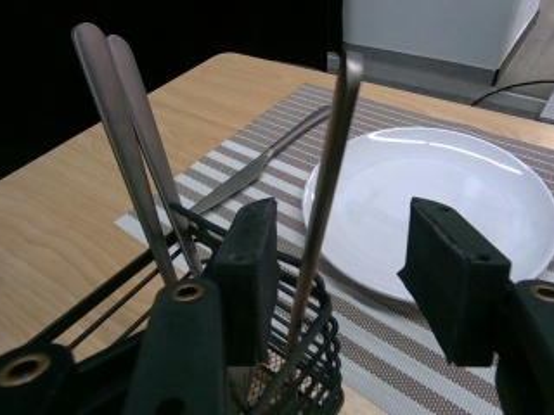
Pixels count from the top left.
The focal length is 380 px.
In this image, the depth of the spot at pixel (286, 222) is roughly 33.0 cm.
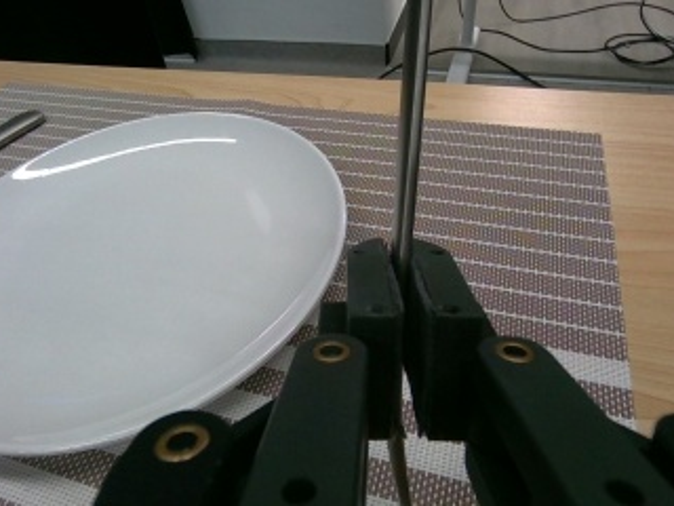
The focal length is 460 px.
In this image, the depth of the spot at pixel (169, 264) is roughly 21.7 cm.
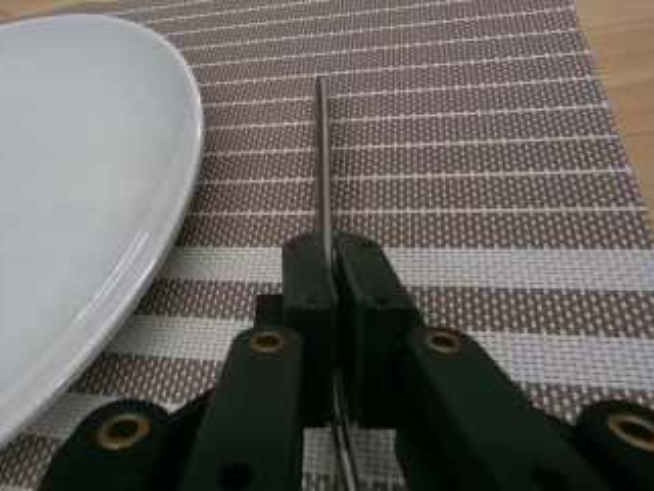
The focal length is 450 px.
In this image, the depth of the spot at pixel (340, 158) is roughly 14.0 cm.
